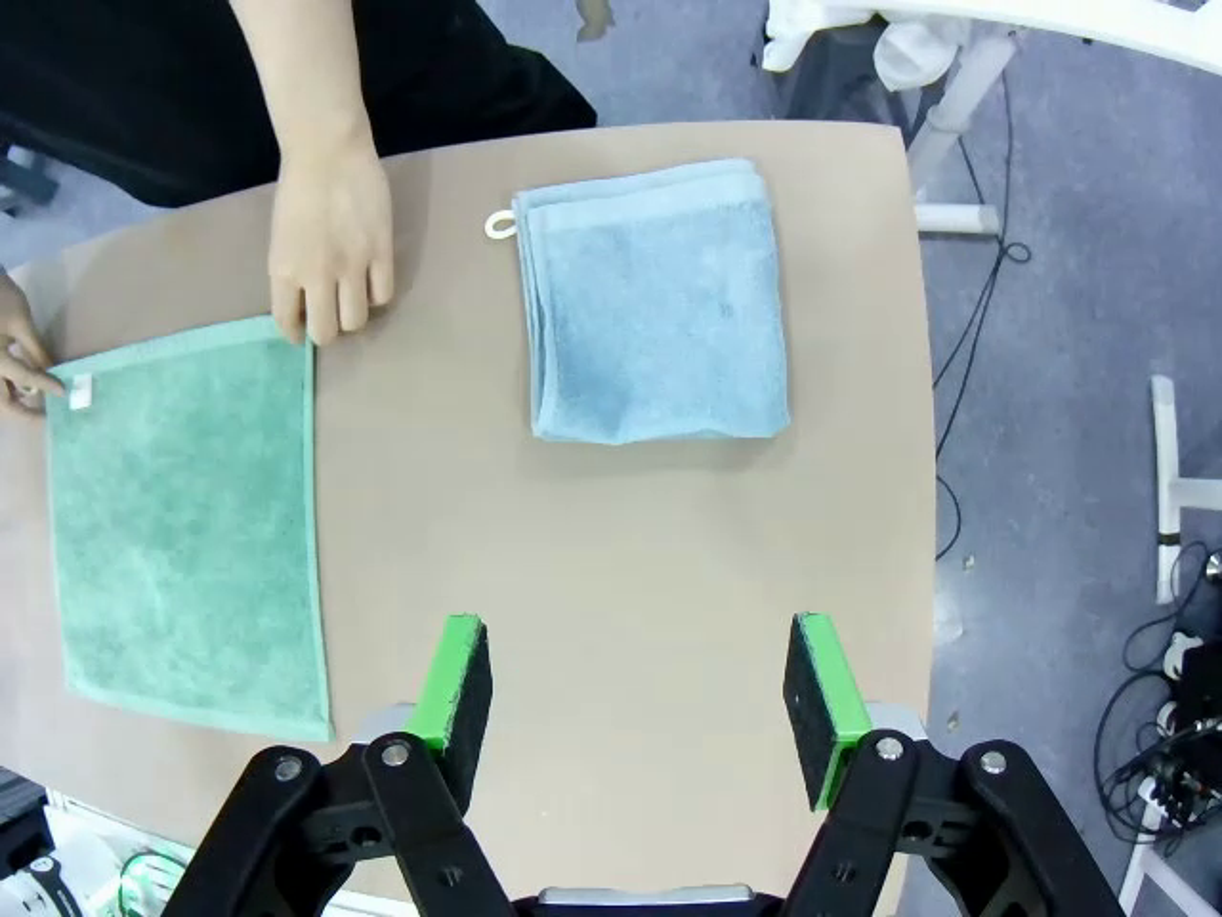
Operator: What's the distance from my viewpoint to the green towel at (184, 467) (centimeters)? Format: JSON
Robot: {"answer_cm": 50.4}
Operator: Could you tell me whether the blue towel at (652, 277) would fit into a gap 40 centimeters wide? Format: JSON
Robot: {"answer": true}
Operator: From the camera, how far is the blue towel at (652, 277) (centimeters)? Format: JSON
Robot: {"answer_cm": 43.5}
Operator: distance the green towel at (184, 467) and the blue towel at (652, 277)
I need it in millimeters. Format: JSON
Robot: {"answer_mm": 411}
